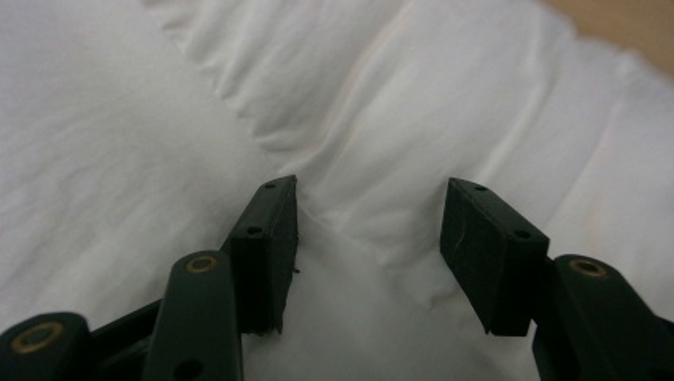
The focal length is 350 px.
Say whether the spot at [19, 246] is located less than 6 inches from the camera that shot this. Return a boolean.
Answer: true
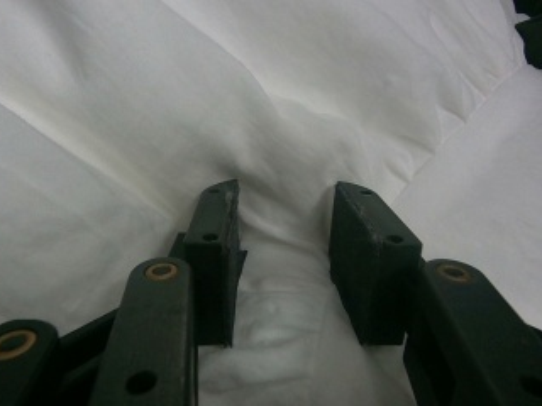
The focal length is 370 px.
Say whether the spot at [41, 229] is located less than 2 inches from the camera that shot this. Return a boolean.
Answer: false
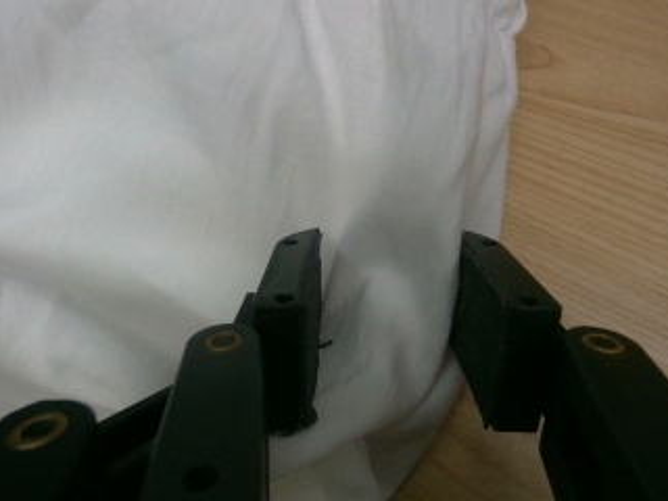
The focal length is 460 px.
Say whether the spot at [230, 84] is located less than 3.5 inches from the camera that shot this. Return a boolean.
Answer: false
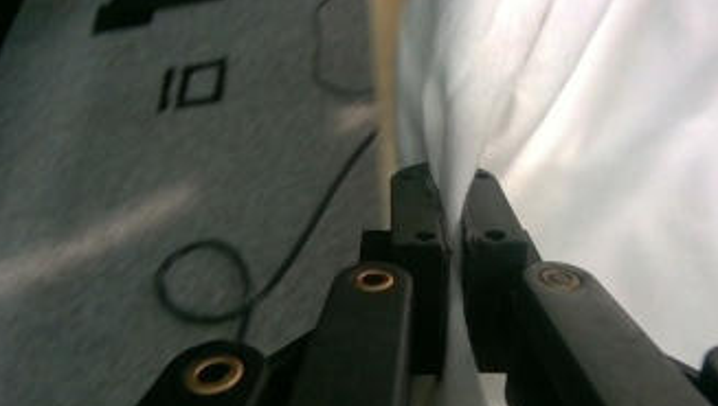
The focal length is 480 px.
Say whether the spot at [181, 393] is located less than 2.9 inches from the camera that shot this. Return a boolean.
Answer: true
